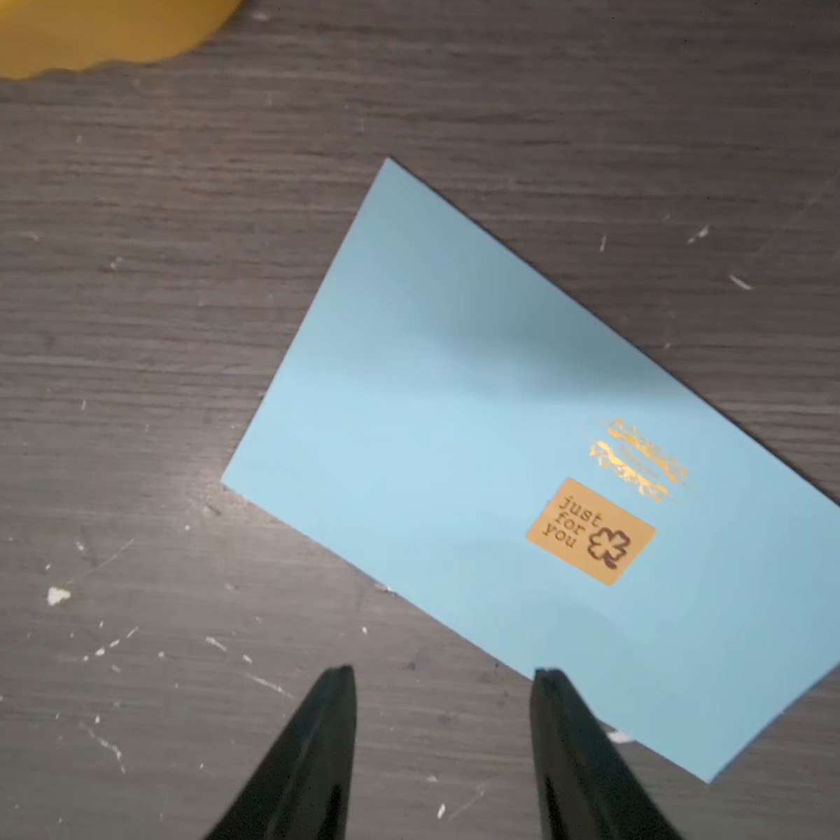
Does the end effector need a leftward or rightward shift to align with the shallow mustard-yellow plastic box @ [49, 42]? Hmm, left.
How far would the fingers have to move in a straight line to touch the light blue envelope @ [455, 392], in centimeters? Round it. Close to 8 cm.
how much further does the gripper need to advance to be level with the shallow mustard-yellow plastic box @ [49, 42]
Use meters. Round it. Still 0.07 m.
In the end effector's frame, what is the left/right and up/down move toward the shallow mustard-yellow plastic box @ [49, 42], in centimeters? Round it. The gripper should go 9 cm left and 11 cm up.
